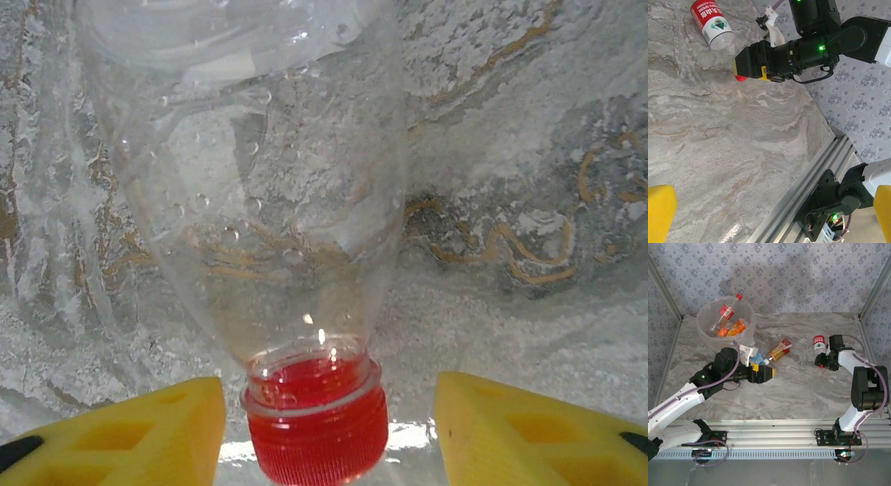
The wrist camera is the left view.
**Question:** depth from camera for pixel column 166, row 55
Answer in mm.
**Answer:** It's 123 mm away.

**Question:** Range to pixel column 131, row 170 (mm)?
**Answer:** 132 mm or so.

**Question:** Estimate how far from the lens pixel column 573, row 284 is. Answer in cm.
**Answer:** 10.7 cm, roughly.

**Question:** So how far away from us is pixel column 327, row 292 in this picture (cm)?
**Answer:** 12.2 cm from the camera.

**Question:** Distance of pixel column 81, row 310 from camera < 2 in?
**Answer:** nope

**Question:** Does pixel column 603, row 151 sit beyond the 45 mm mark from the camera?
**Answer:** yep

